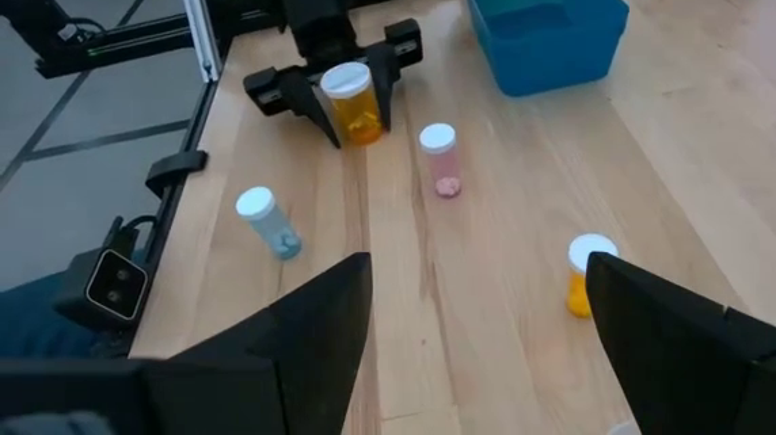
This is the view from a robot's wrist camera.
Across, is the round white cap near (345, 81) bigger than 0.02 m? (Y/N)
Y.
